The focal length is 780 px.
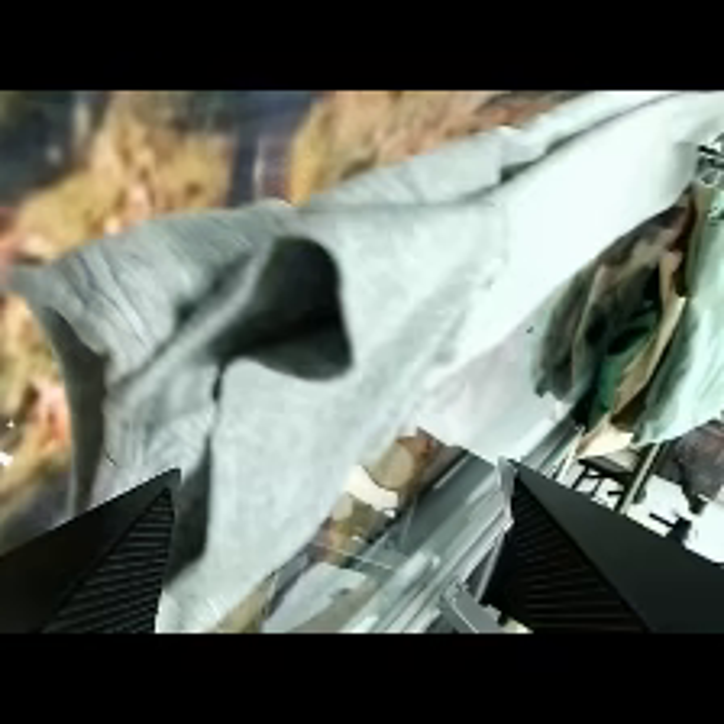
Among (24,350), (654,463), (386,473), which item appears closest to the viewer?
(24,350)

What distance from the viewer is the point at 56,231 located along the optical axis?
0.19m

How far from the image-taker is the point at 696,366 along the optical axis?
0.90 m

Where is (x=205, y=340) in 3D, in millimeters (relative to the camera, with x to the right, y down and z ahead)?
(-39, -10, 229)

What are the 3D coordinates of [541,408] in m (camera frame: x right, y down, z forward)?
(0.207, 0.035, 0.787)

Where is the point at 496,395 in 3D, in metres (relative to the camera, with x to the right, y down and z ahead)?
(0.137, 0.019, 0.669)

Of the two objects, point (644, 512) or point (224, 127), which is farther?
point (644, 512)

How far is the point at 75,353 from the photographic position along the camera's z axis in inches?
7.93

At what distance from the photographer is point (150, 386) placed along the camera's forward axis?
21.9 centimetres

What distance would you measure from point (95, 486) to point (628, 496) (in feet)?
9.91

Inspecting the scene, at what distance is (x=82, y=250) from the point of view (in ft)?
0.64

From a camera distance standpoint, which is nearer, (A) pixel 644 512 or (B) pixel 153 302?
(B) pixel 153 302

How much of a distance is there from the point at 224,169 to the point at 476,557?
58.9 centimetres

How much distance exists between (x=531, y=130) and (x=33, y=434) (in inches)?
10.88

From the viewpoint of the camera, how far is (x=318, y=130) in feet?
0.83

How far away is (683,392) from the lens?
0.93m

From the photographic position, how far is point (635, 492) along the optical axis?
3.00 metres

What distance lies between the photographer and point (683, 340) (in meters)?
0.88

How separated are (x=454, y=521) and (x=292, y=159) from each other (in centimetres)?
47.0

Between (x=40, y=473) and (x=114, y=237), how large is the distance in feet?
0.24

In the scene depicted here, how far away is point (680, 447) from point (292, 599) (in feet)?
10.08

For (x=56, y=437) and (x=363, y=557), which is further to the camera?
(x=363, y=557)

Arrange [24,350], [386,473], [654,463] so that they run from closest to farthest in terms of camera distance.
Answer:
[24,350]
[386,473]
[654,463]
